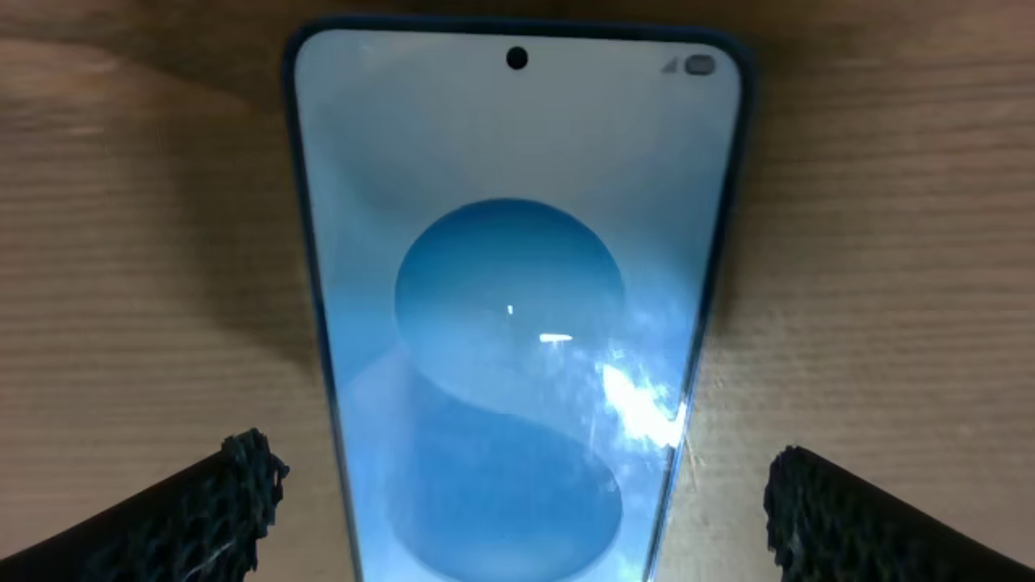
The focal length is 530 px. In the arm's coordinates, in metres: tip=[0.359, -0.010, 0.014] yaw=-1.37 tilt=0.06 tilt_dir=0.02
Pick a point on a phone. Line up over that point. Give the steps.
Phone: at (519, 146)
Spot straight below the gripper: (516, 420)
Offset right in the image: about 0.000 m
Offset up in the image: about 0.056 m
Image right, in the arm's axes = (cos(yaw), sin(yaw)) = (cos(-1.37), sin(-1.37)) = (0.199, -0.980)
Image up, in the arm's axes = (-sin(yaw), cos(yaw)) = (0.980, 0.199)
Move = offset right * image right + offset up * image up = 0.000 * (0.199, -0.980) + 0.056 * (0.980, 0.199) = (0.055, 0.011) m
New position = tip + move = (0.359, -0.010) + (0.055, 0.011) = (0.414, 0.001) m
Distance to move = sqrt(0.055^2 + 0.011^2) = 0.056 m
Lined up to begin with (within 0.02 m)? 0.056 >= 0.02, so no
